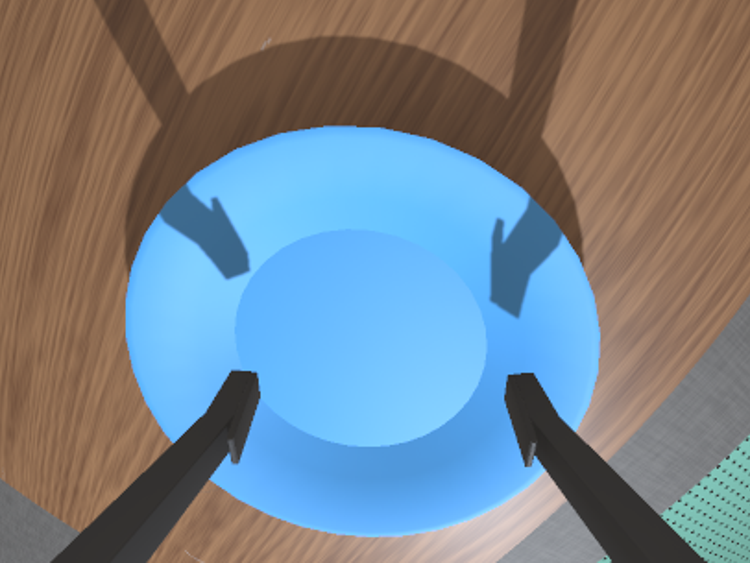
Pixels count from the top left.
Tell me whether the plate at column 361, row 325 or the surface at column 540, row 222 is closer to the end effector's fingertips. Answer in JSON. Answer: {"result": "plate"}
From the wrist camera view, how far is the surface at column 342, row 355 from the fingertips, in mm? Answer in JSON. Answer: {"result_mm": 31}
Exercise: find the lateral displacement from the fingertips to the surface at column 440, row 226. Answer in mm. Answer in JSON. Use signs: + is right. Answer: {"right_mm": 17}
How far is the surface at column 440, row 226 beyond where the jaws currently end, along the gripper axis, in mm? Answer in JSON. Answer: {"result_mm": 21}
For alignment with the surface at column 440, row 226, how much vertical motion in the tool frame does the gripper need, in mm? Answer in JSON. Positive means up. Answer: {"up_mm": 43}
